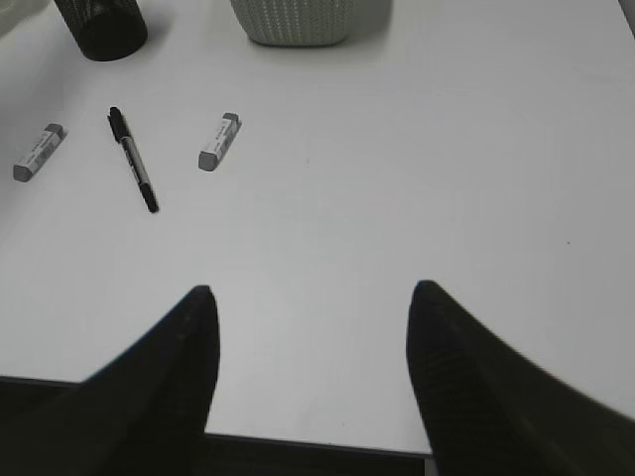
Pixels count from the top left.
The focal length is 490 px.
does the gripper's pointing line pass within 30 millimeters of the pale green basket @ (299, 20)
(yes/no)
no
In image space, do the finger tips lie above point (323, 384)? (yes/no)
yes
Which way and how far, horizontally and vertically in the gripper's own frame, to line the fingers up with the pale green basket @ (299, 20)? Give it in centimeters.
0.7 centimeters left / 5.3 centimeters up
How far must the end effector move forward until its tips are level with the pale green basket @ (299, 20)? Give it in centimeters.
42.9 centimeters
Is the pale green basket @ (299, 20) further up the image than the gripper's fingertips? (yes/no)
yes
